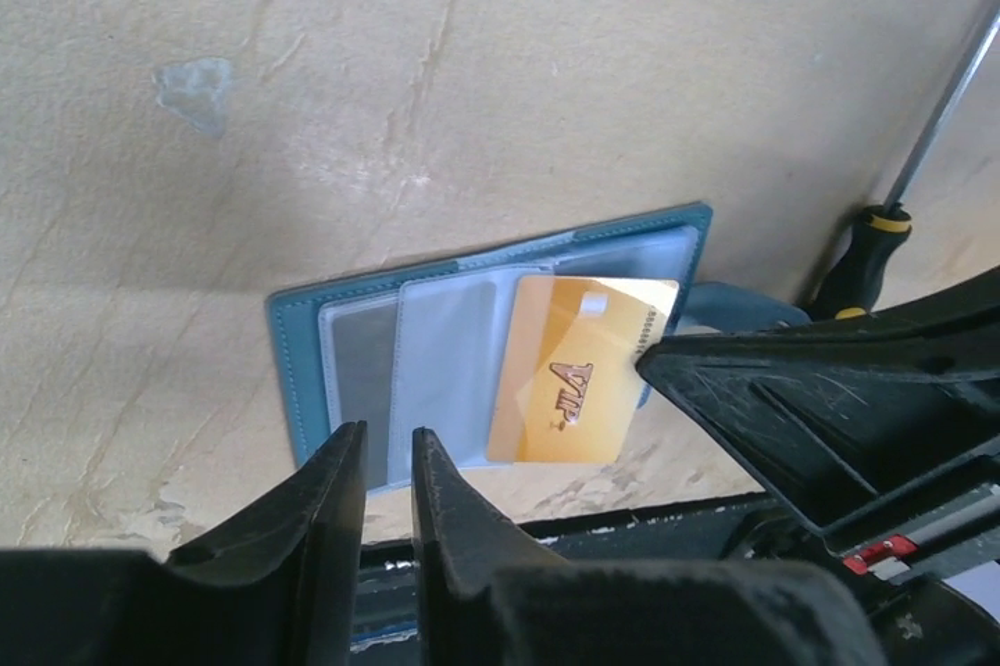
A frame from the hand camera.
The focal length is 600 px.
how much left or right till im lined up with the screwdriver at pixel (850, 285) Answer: 19.7 centimetres to the right, more or less.
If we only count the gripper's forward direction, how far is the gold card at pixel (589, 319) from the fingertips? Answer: Close to 5.8 centimetres.
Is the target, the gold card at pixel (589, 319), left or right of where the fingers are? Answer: Right!
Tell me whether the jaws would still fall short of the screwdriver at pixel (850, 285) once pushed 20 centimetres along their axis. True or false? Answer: false
